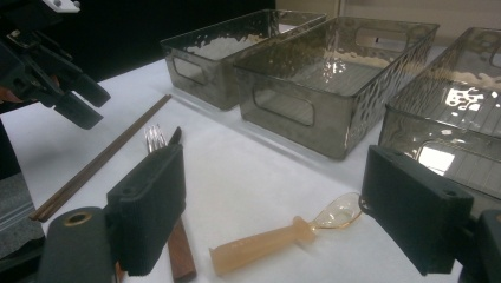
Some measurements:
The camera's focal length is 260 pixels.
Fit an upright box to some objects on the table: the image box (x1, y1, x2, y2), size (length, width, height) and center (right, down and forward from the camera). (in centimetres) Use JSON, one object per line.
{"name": "spoon with beige handle", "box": [209, 192, 362, 275], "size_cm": [13.5, 2.2, 1.6], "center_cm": [3.7, 7.0, 20.1]}

